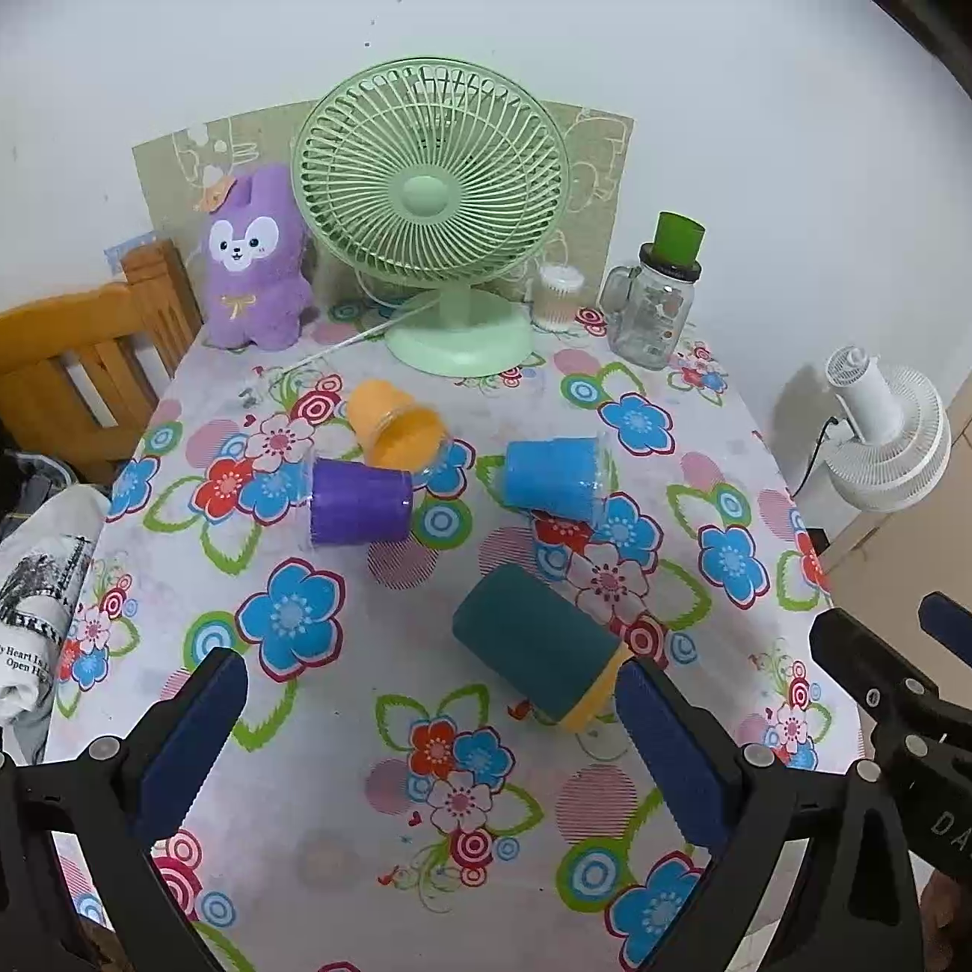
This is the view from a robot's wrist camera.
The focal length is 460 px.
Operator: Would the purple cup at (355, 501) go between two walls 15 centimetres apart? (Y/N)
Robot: Y
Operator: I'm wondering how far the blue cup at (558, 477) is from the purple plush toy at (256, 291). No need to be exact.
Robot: 40 centimetres
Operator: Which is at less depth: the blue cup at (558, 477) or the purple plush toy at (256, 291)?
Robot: The blue cup
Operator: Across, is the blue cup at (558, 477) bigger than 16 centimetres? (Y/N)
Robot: N
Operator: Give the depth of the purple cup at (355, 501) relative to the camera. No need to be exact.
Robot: 32 centimetres
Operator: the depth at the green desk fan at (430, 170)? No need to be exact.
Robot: 26 centimetres
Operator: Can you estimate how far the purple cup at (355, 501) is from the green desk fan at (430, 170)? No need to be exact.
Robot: 25 centimetres
